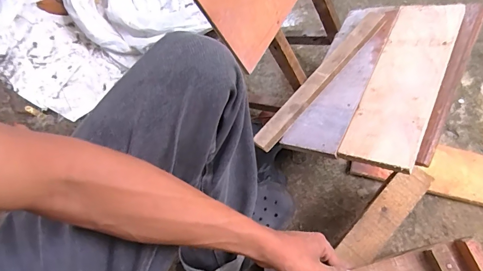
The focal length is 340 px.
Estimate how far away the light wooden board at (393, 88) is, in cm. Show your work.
Opposite edges: (426, 6), (374, 163)
Physical span ≈ 28.3 cm
Span in pixels = √((426 - 374)² + (163 - 6)²) = 165 px
Depth = focal length × physical span / span in pixels = 340 × 28.3 / 165 = 58.3 cm
